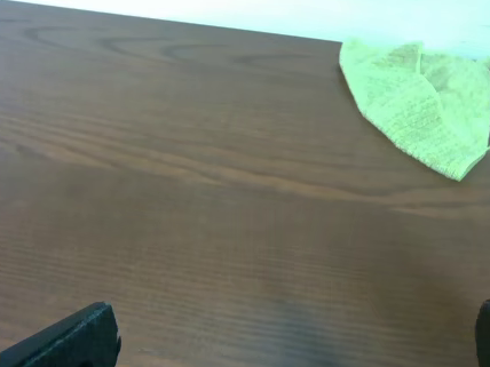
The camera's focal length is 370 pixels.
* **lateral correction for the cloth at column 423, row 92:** Right
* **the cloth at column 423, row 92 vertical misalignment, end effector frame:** Up 0.005 m
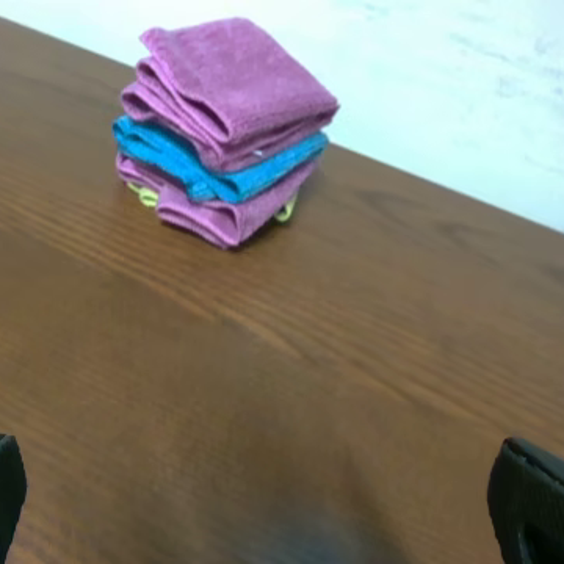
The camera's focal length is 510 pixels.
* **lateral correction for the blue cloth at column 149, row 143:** Left
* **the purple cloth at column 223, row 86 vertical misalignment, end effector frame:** Up 0.039 m
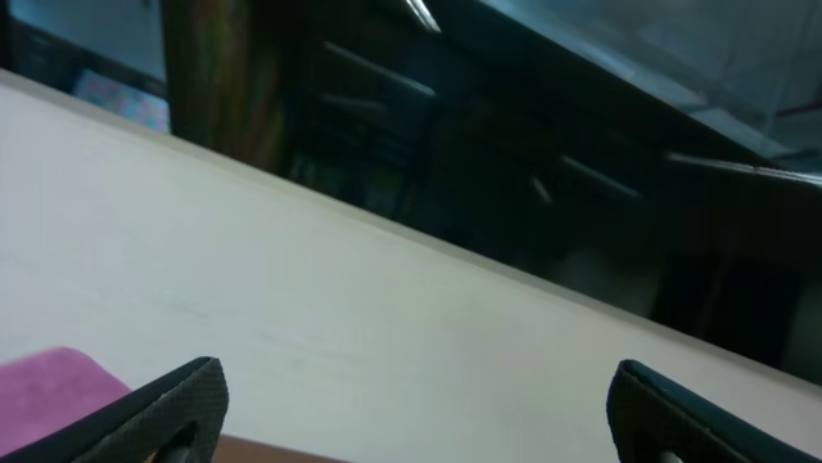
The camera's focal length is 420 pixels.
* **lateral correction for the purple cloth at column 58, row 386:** Left
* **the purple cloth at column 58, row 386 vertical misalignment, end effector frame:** Down 0.215 m
